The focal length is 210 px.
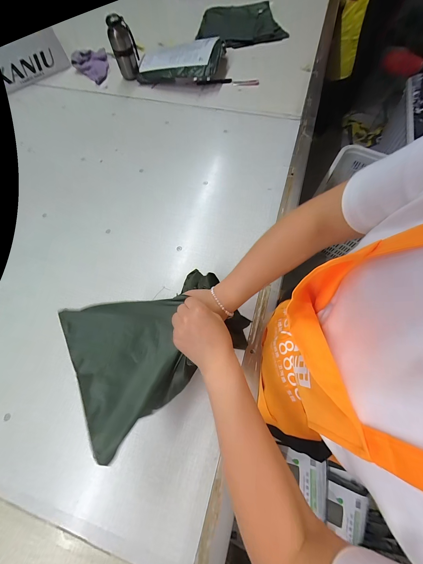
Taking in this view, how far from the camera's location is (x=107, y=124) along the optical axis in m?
0.758

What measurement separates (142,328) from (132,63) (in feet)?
3.547

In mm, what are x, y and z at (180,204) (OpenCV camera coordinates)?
(-92, -232, 633)

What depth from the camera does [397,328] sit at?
16.4cm

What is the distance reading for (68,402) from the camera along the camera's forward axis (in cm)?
48.0

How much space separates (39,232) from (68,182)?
0.626ft

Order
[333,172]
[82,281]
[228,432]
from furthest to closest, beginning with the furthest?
[333,172]
[82,281]
[228,432]

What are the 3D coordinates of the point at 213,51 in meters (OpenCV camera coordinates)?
(0.007, -0.782, 0.717)

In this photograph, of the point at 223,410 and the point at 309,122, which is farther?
the point at 309,122

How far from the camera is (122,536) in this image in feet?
1.246

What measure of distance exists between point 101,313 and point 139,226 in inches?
13.08

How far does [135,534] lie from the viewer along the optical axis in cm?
38.1

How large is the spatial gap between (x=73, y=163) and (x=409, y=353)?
941 mm

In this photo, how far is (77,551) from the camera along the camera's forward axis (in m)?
0.372

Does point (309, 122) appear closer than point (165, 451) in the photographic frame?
No

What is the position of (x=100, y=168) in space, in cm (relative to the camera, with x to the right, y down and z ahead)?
(-37.2, -38.1, 70.7)

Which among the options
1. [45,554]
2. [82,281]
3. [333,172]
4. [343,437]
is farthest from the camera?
[333,172]

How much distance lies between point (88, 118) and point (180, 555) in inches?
46.93

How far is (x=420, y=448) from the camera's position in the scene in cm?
12.4

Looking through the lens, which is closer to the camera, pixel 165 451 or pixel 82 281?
pixel 165 451

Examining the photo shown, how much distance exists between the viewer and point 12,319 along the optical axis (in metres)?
0.555

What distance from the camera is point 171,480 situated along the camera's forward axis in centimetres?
40.5

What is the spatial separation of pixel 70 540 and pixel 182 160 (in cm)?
93.7
